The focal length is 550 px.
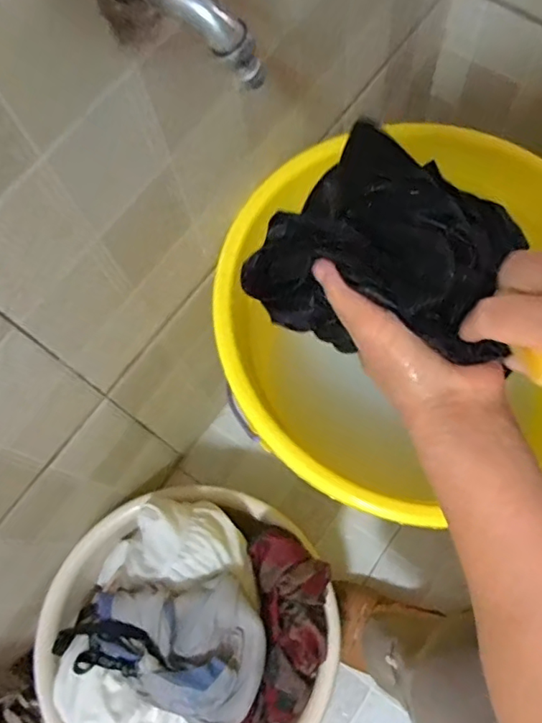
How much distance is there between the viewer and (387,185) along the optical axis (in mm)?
350

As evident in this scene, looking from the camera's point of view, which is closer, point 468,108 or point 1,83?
point 1,83

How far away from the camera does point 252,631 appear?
1.685 feet

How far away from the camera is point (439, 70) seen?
743mm

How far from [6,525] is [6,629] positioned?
0.615ft

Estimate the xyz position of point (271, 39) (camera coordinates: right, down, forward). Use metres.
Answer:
(0.001, -0.227, 0.410)

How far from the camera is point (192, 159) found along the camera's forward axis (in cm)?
41.7

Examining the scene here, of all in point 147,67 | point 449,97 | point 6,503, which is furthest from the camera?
point 449,97

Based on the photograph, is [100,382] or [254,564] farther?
[254,564]

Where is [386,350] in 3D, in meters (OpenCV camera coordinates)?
(0.064, -0.006, 0.300)

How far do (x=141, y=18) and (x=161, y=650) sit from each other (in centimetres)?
48.4

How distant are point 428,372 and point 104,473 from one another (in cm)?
41.0

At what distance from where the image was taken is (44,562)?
0.58 meters

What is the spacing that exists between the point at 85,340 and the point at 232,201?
0.581 ft

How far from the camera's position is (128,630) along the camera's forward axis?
50.8 centimetres

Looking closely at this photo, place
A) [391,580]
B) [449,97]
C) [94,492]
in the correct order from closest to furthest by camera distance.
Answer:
[94,492], [391,580], [449,97]

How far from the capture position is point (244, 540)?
578 mm

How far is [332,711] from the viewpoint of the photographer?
64.9 centimetres

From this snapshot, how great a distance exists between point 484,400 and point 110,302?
0.28 metres

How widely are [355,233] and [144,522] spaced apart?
1.292 ft

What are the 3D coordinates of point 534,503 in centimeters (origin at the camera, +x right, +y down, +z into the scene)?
(12.8, 6.9, 25.5)

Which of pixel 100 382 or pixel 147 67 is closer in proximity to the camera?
pixel 147 67

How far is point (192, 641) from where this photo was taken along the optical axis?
496 millimetres
